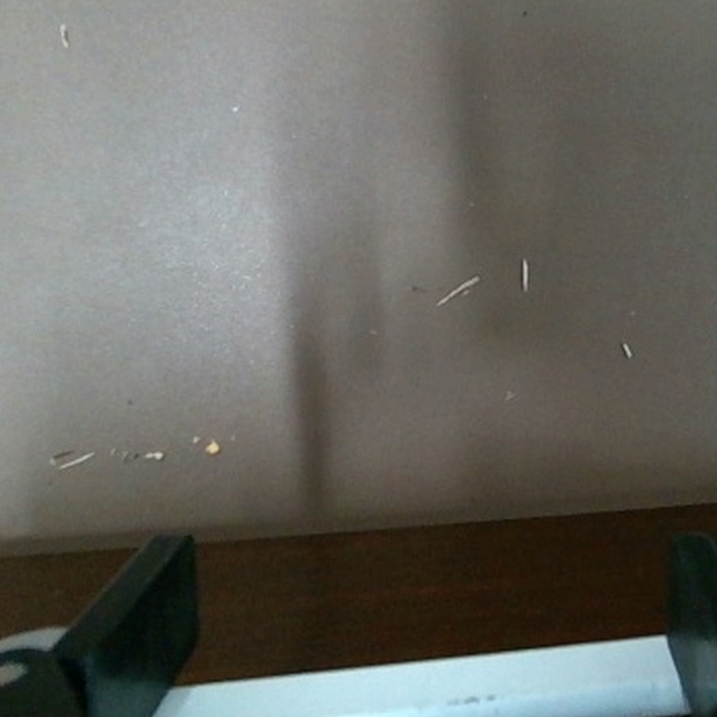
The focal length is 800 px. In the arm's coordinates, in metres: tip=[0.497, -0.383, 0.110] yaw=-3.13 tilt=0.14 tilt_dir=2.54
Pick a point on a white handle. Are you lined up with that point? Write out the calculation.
White handle: pixel (474, 691)
Spot straight below the gripper: (411, 376)
Gap right in the picture ~ 0.007 m
Gap up in the picture ~ -0.018 m
Picture right, in the arm's axes = (cos(yaw), sin(yaw)) = (cos(-3.13), sin(-3.13)) = (-1.000, -0.012)
Picture up, in the arm's axes = (-sin(yaw), cos(yaw)) = (0.012, -1.000)
Move = gap right * picture right + gap up * picture up = 0.007 * (-1.000, -0.012) + (-0.018) * (0.012, -1.000) = (-0.007, 0.018) m
New position = tip + move = (0.497, -0.383) + (-0.007, 0.018) = (0.490, -0.365) m
Length of the move = sqrt((-0.007)**2 + 0.018**2) = 0.019 m
Lined up (within 0.02 m)? 0.019 < 0.02, so yes
